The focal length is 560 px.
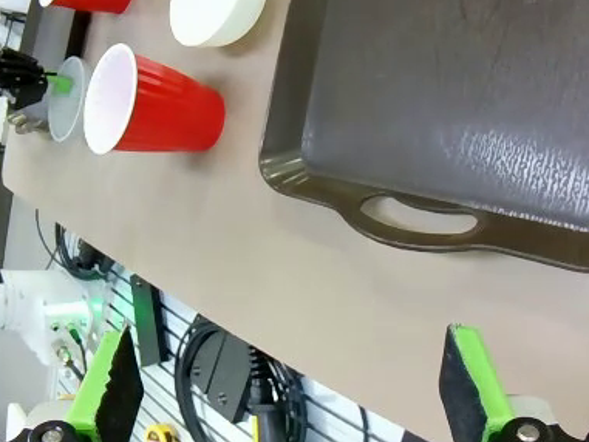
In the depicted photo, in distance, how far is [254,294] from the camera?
18.68 inches

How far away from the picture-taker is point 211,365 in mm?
724

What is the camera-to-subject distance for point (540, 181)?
0.30m

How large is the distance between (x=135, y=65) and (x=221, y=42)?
84 millimetres

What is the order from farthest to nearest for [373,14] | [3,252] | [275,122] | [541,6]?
[3,252], [275,122], [373,14], [541,6]

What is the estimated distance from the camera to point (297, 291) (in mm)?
440

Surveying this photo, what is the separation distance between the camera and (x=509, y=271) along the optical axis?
0.32 metres

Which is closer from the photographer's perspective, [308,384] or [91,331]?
[308,384]

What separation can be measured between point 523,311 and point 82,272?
32.99 inches

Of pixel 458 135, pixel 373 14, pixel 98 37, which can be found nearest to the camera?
pixel 458 135

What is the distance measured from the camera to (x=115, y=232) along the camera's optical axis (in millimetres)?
664

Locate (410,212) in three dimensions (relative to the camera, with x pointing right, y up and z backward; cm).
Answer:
(7.7, 0.5, -36.7)

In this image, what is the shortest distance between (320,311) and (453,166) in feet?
0.49

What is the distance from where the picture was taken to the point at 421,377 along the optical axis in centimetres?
35.3

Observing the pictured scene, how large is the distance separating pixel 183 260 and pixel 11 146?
0.71 meters

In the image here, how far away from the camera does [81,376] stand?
36.60 inches

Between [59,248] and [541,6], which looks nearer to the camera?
[541,6]

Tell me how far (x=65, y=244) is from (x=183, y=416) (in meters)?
0.46

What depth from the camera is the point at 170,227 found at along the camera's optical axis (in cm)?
57.8

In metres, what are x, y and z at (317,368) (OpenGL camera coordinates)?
(0.018, -0.112, -0.417)

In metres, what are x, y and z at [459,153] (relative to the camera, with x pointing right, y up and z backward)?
(0.105, 0.041, -0.342)

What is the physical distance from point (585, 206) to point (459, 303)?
100 millimetres

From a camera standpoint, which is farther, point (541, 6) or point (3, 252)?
point (3, 252)
